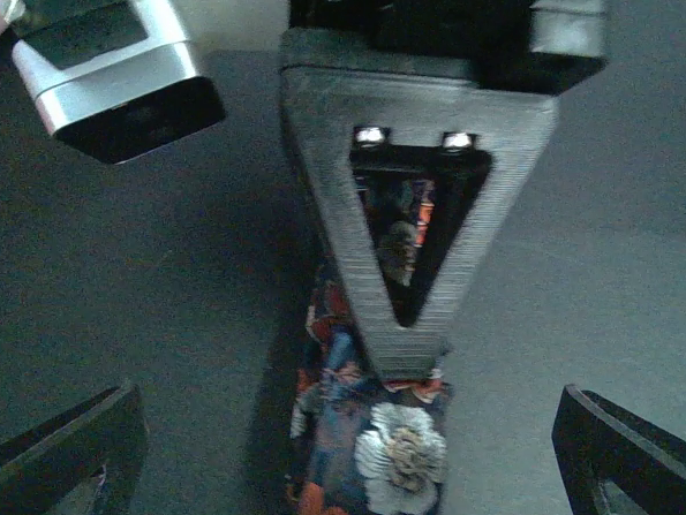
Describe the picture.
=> A grey, wedge-shaped mechanical part is above a piece of dark flowered material on a dark, plain surface, with a silver device at the upper left and dark gripper fingers at the lower corners.
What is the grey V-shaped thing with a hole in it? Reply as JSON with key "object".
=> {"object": "part of a robot or gripper"}
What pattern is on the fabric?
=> It has a floral pattern with a large pale flower on a dark background.
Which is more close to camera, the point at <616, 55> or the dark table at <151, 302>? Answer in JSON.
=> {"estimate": "dark table at <151, 302>"}
